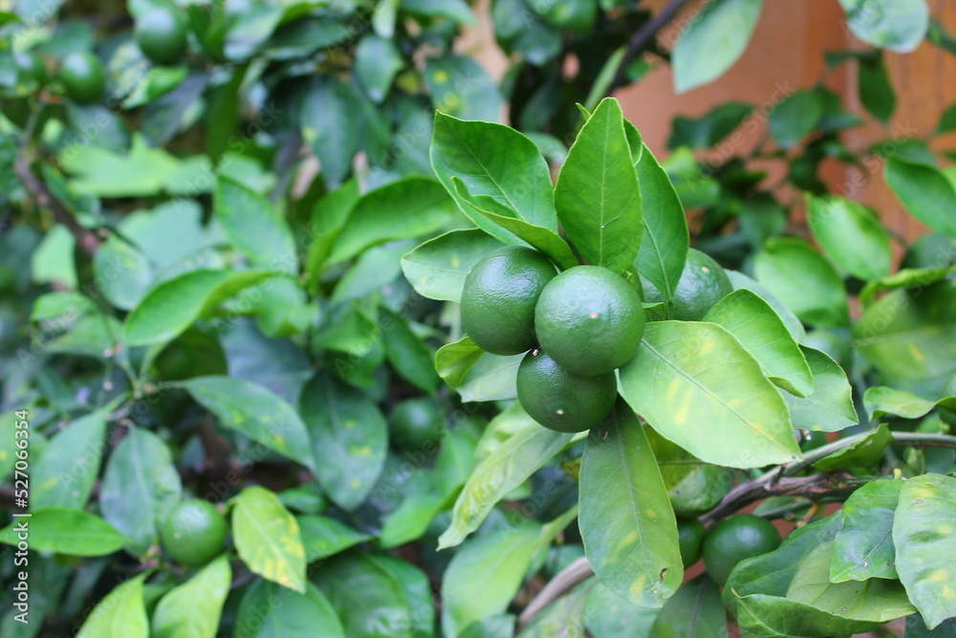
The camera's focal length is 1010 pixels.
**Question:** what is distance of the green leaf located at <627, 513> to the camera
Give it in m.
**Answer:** around 0.373 m

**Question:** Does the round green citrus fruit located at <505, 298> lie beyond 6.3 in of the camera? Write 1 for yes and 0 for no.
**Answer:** 1

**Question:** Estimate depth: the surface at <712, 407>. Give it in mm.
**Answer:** around 340 mm

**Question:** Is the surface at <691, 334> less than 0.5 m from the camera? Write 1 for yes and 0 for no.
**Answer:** 1

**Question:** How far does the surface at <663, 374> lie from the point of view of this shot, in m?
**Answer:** around 0.357 m

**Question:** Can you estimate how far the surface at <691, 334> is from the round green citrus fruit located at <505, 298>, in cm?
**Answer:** around 6.7 cm

